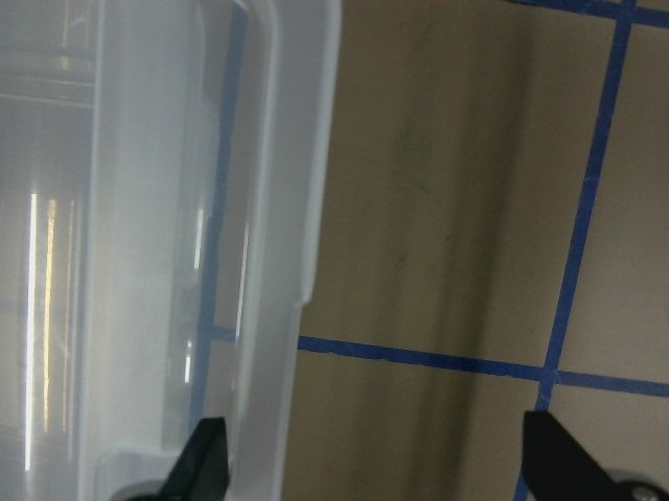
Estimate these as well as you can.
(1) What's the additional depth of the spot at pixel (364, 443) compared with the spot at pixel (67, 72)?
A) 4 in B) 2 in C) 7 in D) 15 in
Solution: B)
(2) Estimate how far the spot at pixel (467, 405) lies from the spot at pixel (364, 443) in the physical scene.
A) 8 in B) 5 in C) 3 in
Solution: C)
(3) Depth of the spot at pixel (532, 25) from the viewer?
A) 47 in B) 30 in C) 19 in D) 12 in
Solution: D)
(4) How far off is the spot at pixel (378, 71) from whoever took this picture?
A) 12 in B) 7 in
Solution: A)
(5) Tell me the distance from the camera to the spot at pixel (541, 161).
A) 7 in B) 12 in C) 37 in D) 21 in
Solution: B)
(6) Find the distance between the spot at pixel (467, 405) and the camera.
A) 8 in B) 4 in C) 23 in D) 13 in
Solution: D)
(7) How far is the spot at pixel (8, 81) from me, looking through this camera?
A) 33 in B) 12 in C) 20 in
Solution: B)
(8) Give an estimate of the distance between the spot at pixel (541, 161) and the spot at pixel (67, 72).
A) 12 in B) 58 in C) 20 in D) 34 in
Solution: A)
